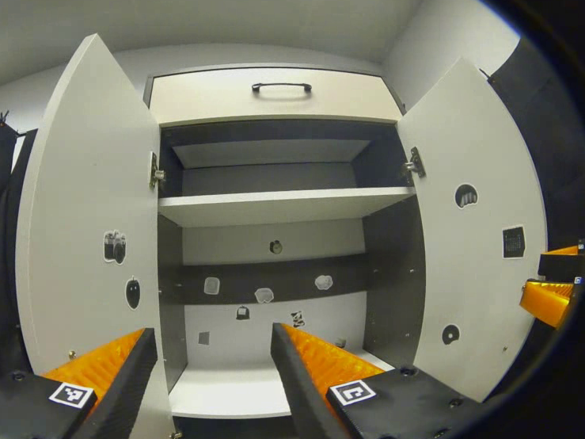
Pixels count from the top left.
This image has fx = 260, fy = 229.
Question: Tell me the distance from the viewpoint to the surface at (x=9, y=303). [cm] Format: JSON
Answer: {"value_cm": 38.1}

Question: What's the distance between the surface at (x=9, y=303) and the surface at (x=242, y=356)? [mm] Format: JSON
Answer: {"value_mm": 811}

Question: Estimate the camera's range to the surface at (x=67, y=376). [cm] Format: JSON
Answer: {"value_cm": 4.8}

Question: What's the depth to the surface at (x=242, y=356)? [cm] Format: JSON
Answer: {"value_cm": 63.4}

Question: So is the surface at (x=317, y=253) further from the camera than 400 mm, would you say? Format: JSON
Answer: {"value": true}

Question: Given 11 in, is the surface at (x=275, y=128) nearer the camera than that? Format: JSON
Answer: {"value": false}

